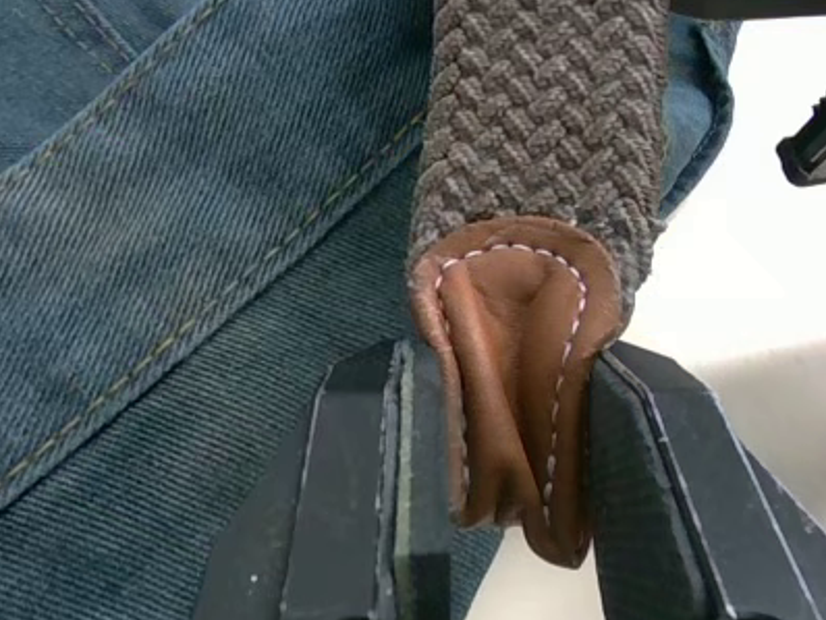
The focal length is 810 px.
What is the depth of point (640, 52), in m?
0.109
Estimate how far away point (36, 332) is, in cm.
12.2
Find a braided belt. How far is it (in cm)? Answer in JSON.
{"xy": [536, 198], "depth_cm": 10.0}
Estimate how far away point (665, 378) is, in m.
0.083
